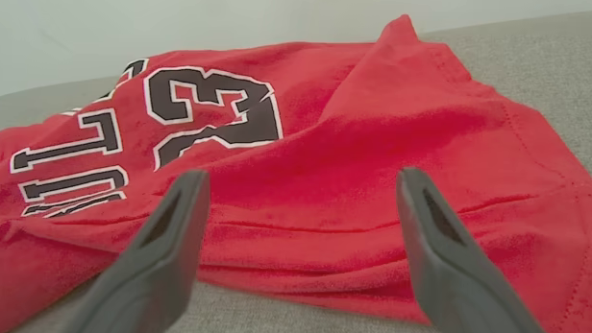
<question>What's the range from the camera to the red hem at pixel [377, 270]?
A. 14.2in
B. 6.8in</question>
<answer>B. 6.8in</answer>
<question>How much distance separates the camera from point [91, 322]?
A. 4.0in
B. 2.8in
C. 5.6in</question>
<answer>B. 2.8in</answer>
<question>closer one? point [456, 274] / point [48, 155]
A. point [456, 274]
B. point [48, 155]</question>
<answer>A. point [456, 274]</answer>
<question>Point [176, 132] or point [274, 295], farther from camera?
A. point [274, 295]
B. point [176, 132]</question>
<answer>B. point [176, 132]</answer>
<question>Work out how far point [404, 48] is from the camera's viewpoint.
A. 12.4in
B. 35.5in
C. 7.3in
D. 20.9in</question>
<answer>A. 12.4in</answer>
